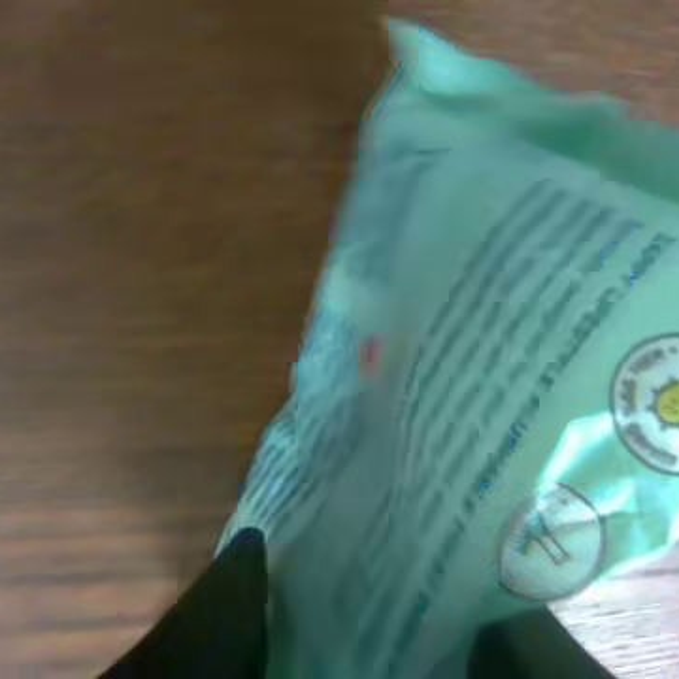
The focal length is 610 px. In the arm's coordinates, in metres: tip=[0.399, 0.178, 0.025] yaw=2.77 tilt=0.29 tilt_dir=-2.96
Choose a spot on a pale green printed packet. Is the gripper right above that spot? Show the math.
Pale green printed packet: pixel (547, 359)
Going straight down, the gripper lands at: (351, 562)
Gap right in the image: about 0.019 m
Gap up in the image: about 0.037 m
Image right, in the arm's axes = (cos(yaw), sin(yaw)) = (cos(2.77), sin(2.77)) = (-0.932, 0.363)
Image up, in the arm's axes = (-sin(yaw), cos(yaw)) = (-0.363, -0.932)
Move = gap right * image right + gap up * image up = 0.019 * (-0.932, 0.363) + 0.037 * (-0.363, -0.932) = (-0.031, -0.028) m
New position = tip + move = (0.399, 0.178) + (-0.031, -0.028) = (0.368, 0.150) m
Length of the move = sqrt((-0.031)^2 + (-0.028)^2) = 0.042 m
Lined up (within 0.02 m)? 0.042 >= 0.02, so no
